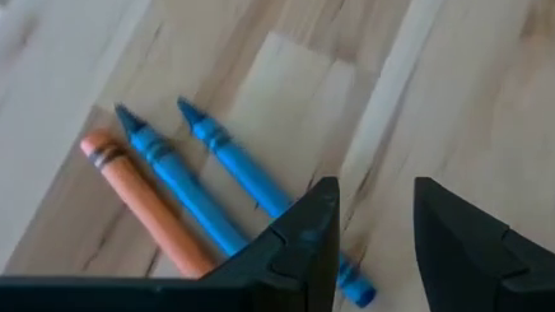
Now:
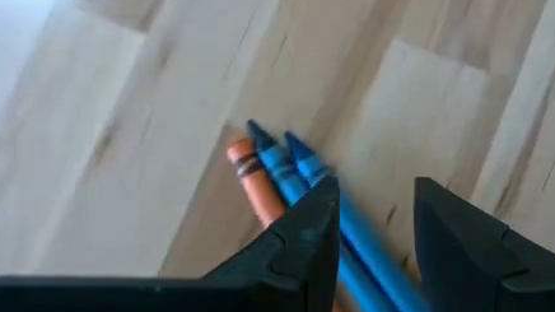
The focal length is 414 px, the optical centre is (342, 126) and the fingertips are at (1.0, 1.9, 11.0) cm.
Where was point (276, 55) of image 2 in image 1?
[152, 41]
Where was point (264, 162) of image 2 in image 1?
[133, 145]
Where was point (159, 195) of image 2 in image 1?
[13, 180]
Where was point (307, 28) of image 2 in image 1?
[185, 16]
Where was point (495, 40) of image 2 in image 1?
[363, 40]
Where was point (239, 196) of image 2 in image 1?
[103, 183]
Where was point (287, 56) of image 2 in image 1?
[163, 42]
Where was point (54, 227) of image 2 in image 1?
out of view
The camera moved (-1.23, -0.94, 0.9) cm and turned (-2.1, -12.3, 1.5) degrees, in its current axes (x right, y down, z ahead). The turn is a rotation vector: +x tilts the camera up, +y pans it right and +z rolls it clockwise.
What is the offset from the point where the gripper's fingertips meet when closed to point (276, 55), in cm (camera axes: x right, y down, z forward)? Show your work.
Match in image 1: (152, 41)
Lens distortion: small
With the camera's turn undone = (152, 41) rotated by (2.1, 12.3, -1.5) degrees = (248, 35)
Disparity in x = 248 - 276 = -28 px
Pixels from centre = 248 - 342 = -94 px
Depth = (focal length · move right - pixels from centre · move ahead) / disparity = (414 · (-1.23) - (-94) · 0.9) / (-28) = (-509.22 - (-84.6)) / (-28) = -424.62 / (-28) = 15.2 cm
Right of the camera = (x - centre x) · depth / focal length = (276 - 342) · 15.2 / 414 = -2.4 cm
Down from the camera = (y - centre y) · depth / focal length = (55 - 126) · 15.2 / 414 = -2.6 cm
Offset = (right, down, depth) - fingertips = (-2.4, -2.6, 15.2) - (1.0, 1.9, 11.0) = (-3.4, -4.5, 4.2) cm
Is that point where the fingertips would close? no
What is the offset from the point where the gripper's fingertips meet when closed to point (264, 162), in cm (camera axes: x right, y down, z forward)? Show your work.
Match in image 1: (133, 145)
Lens distortion: small
With the camera's turn undone = (133, 145) rotated by (2.1, 12.3, -1.5) degrees = (236, 133)
Disparity in y = 133 - 162 = -29 px
Pixels from centre = 133 - 126 = 7 px
Depth = (focal length · move down - pixels from centre · move ahead) / disparity = (414 · (-0.94) - 7 · 0.9) / (-29) = (-389.16 - 6.3) / (-29) = -395.46 / (-29) = 13.6 cm
Right of the camera = (x - centre x) · depth / focal length = (264 - 342) · 13.6 / 414 = -2.6 cm
Down from the camera = (y - centre y) · depth / focal length = (162 - 126) · 13.6 / 414 = 1.2 cm
Offset = (right, down, depth) - fingertips = (-2.6, 1.2, 13.6) - (1.0, 1.9, 11.0) = (-3.6, -0.7, 2.6) cm
Is that point where the fingertips would close? no
